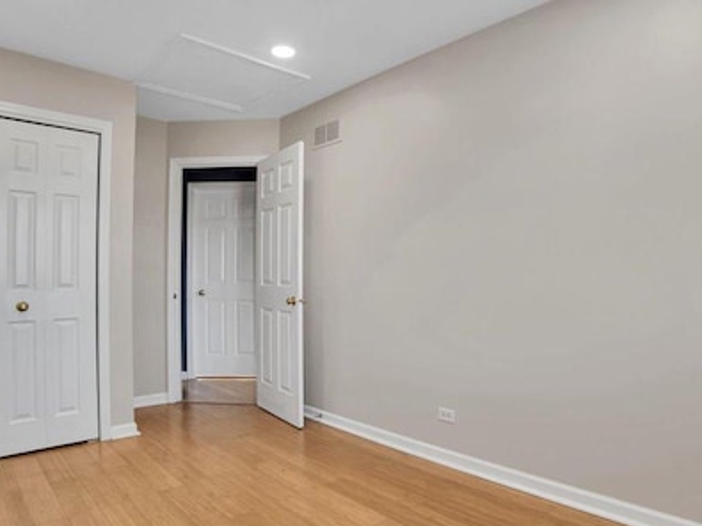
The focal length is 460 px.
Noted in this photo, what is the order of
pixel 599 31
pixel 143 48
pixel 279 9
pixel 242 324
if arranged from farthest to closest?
pixel 242 324 > pixel 143 48 > pixel 279 9 > pixel 599 31

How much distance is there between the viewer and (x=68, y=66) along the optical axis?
343cm

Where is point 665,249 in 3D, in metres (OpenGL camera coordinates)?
(1.43, 0.06, -1.92)

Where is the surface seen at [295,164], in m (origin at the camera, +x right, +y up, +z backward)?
(-0.41, 0.78, -3.69)

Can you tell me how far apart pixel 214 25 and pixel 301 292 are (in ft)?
6.14

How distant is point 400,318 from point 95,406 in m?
2.28

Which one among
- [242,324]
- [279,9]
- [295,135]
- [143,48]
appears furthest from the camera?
[242,324]

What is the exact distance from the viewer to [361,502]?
7.82ft

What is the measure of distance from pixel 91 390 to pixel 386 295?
2206mm

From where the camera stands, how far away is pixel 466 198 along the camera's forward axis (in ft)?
9.02

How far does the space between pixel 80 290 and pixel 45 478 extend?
123cm

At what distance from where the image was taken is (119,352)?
11.8 ft

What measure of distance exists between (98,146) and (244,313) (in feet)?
7.87

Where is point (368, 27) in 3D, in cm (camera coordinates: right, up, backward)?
(12, 140, -273)

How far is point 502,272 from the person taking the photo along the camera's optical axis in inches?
100

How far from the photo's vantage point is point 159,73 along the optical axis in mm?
3462

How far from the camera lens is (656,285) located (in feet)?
6.37

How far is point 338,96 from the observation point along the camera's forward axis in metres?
3.72

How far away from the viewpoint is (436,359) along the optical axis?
2.91 meters

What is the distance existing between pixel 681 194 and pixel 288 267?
8.90 ft

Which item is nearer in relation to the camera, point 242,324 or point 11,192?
point 11,192

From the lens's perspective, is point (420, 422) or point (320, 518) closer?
point (320, 518)

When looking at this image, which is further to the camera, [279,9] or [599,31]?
[279,9]
